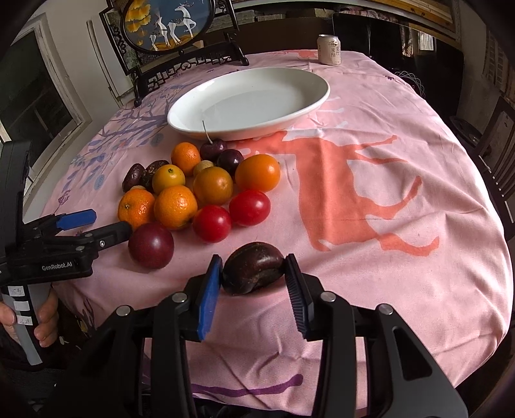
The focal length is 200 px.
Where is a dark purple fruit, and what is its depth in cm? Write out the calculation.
Location: (256, 264)
Endpoints: (222, 277), (282, 255)
Span in pixels = sqrt((282 - 222)**2 + (277 - 255)**2) = 64 px
Actual span ~ 3.6 cm
Depth = focal length * actual span / span in pixels = 200 * 3.6 / 64 = 11.2 cm
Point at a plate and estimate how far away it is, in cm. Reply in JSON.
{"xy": [254, 102], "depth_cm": 28.7}
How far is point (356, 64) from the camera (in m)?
0.387
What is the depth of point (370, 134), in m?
0.202
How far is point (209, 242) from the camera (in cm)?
16.0
